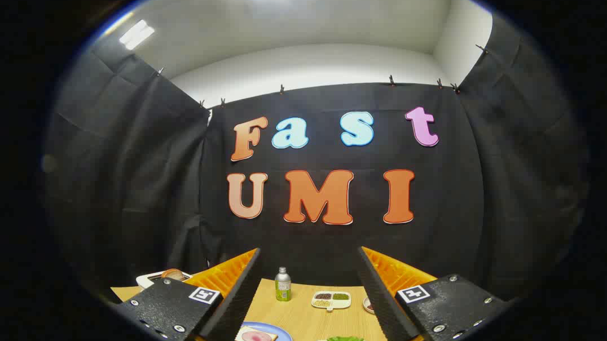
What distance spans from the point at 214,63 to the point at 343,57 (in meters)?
2.428

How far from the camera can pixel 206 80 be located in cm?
249.5

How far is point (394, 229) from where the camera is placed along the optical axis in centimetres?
79.9

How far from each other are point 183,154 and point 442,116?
1898 mm

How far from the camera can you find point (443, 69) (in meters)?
1.718

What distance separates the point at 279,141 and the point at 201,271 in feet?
4.017

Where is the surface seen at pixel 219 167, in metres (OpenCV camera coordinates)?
(-0.630, -0.032, 1.292)

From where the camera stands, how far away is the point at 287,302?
22.25 inches

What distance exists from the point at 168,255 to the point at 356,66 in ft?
9.384

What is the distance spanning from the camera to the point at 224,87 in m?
2.247

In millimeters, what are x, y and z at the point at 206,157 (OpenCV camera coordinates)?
(-793, -125, 1368)

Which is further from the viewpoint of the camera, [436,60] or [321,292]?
[436,60]

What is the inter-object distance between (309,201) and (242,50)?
10.315 ft

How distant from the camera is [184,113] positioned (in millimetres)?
1277

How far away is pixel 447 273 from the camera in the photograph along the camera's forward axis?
613 millimetres

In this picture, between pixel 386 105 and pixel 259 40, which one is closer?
pixel 386 105

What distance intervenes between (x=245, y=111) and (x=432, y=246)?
168.0 centimetres

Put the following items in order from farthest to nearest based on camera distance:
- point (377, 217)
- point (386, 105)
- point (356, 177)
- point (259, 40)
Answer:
point (259, 40)
point (386, 105)
point (356, 177)
point (377, 217)

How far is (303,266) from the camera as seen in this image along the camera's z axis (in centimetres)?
87.8

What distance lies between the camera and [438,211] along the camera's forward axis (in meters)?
0.758

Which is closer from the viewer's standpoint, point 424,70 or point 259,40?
point 424,70

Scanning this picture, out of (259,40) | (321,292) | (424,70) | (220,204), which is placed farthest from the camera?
(259,40)

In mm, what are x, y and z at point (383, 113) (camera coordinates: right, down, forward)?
(498, -413, 1031)
